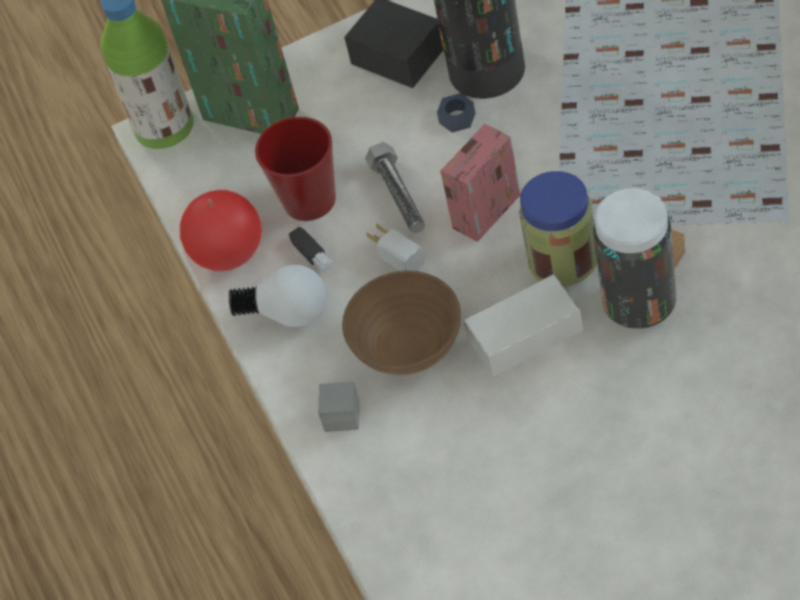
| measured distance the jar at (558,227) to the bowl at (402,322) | 0.17m |
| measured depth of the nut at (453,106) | 1.99m |
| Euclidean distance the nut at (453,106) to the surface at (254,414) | 0.86m |
